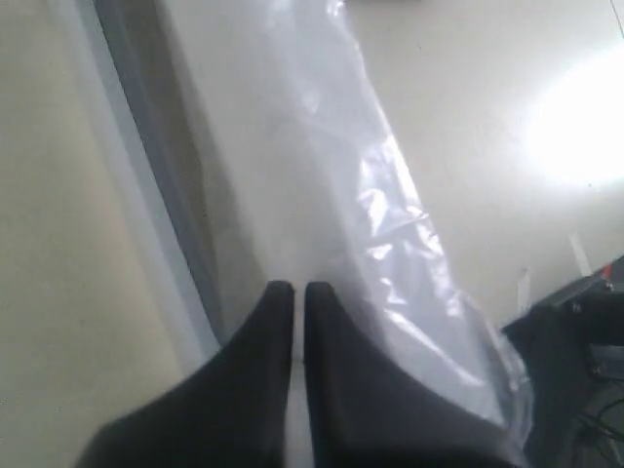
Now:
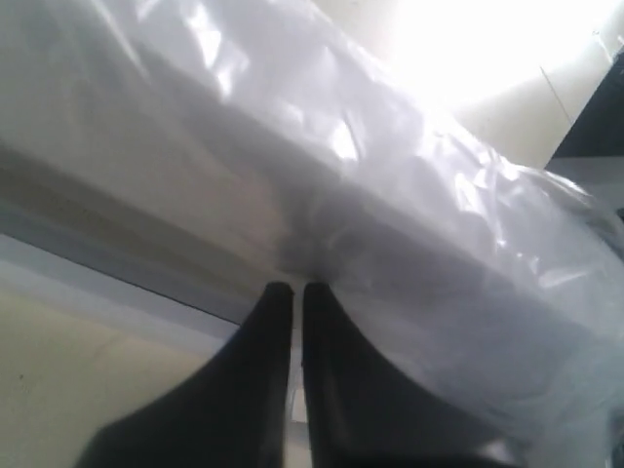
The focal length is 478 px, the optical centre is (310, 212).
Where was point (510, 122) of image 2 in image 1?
[622, 188]
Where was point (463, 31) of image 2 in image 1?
[597, 97]
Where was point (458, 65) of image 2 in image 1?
[584, 124]
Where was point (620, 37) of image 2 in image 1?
out of view
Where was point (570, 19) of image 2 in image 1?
out of view
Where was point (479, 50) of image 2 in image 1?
[608, 117]
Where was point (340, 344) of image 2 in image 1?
on the gripper
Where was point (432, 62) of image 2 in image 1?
[560, 113]
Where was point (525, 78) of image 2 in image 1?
out of view
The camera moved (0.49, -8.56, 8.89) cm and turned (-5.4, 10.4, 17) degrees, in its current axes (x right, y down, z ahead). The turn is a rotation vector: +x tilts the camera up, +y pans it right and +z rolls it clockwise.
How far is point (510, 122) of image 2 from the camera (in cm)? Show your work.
Match in image 1: (622, 188)
Lens distortion: small
Without the rotation = (622, 188) rotated by (5.4, -10.4, -17) degrees = (491, 76)
Parallax in y = 76 - 122 = -46 px
Pixels from centre = 76 - 212 = -136 px
Depth = (focal length × move down - pixels from centre × move ahead) / parallax = (478 × (-8.56) - (-136) × 8.89) / (-46) = (-4091.68 - (-1209.04)) / (-46) = -2882.64 / (-46) = 62.7 cm
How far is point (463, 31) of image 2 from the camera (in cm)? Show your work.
Match in image 1: (597, 97)
Lens distortion: small
Without the rotation = (597, 97) rotated by (5.4, -10.4, -17) degrees = (449, -4)
Parallax in y = -4 - 31 = -35 px
Pixels from centre = -4 - 212 = -216 px
Depth = (focal length × move down - pixels from centre × move ahead) / parallax = (478 × (-8.56) - (-216) × 8.89) / (-35) = (-4091.68 - (-1920.24)) / (-35) = -2171.44 / (-35) = 62.0 cm
